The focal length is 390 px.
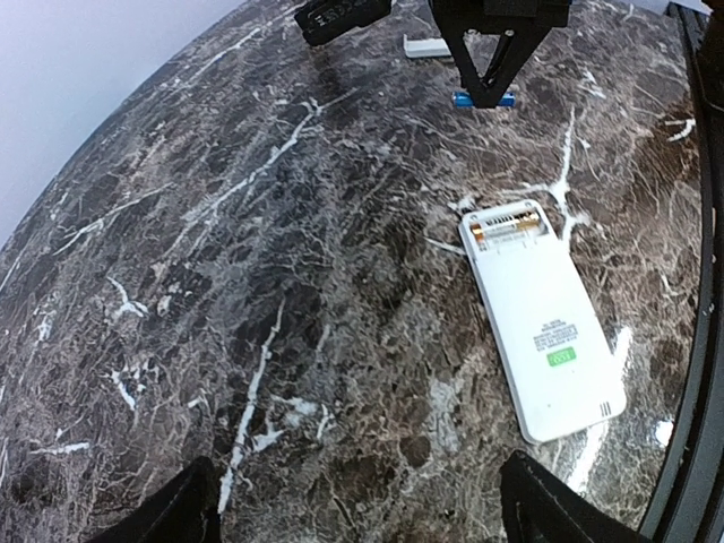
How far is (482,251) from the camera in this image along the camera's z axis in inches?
8.24

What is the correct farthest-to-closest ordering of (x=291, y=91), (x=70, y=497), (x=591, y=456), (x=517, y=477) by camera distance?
(x=291, y=91)
(x=70, y=497)
(x=591, y=456)
(x=517, y=477)

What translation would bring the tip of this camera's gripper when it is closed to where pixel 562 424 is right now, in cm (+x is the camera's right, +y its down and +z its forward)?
(9.5, 1.6, 5.9)

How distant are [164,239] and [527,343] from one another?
278 millimetres

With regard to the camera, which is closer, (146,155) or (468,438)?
(468,438)

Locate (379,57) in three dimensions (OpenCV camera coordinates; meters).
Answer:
(0.029, -0.224, 0.361)

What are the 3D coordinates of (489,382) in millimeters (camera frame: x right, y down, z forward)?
(71, 57, 187)

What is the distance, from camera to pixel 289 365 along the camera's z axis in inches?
8.57

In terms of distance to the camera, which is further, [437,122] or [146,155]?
[146,155]

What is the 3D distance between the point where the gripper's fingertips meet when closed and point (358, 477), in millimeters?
99

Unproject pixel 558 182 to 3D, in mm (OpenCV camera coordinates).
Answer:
(142, -62, 236)

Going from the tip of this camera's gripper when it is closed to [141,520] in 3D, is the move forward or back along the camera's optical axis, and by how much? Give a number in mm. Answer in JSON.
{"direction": "back", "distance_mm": 32}

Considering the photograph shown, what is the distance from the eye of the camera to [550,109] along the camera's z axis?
27.3cm

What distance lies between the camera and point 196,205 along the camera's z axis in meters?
0.307

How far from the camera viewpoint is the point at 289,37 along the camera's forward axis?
43.7 centimetres

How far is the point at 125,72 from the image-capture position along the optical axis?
0.489 m

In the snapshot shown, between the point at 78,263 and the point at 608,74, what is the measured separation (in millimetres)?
547

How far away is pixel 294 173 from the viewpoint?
296 mm

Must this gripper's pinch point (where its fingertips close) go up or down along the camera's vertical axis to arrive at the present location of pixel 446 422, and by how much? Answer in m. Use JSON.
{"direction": "down", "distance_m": 0.022}

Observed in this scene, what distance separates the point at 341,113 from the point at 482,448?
28.2 centimetres

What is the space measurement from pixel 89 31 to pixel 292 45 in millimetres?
328

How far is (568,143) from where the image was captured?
0.251 m

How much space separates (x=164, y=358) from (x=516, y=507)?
9.12 inches

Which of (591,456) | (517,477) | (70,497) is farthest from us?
(70,497)

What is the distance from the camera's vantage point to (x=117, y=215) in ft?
1.096

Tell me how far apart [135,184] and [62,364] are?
0.634ft
